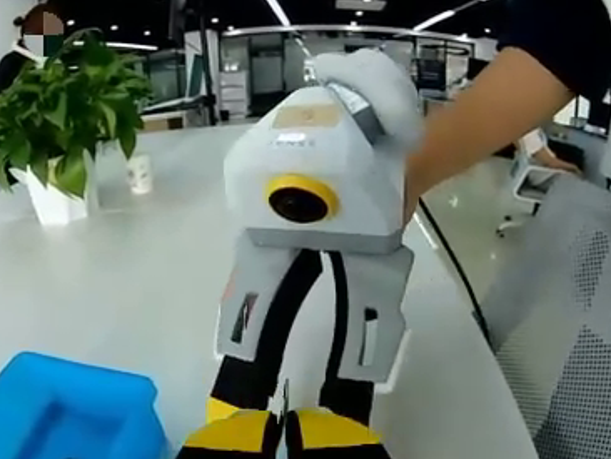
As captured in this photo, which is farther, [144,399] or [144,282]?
[144,282]

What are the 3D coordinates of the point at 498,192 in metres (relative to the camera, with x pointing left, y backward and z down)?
(-1.960, -3.191, -0.396)

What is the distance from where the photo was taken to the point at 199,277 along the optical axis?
0.380 m

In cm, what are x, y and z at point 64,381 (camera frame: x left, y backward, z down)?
(16.4, -18.3, 10.2)

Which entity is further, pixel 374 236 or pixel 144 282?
pixel 144 282

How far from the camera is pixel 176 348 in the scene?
275 millimetres

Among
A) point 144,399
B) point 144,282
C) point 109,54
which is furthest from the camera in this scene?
point 109,54

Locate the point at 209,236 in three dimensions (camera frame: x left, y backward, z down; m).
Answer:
(0.135, -0.485, 0.009)

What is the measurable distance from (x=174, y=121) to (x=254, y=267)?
8.812 feet

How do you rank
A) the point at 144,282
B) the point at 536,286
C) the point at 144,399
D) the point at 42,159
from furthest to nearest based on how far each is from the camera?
the point at 42,159 → the point at 144,282 → the point at 536,286 → the point at 144,399

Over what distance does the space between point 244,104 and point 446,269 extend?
5.405 meters

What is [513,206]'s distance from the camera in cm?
285.4

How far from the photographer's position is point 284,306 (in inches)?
6.68

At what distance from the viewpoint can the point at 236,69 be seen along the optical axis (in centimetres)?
508.8

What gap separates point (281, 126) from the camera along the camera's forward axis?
0.128 m

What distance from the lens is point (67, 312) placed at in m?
0.309

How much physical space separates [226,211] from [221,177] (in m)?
0.231

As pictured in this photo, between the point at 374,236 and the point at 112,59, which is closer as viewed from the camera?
the point at 374,236

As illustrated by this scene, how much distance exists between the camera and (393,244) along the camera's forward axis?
0.154 meters

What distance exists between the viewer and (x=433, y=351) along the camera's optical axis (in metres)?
0.271

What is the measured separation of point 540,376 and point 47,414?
0.393 meters

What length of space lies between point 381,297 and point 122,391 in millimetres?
161

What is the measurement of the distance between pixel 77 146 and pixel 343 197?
0.512m
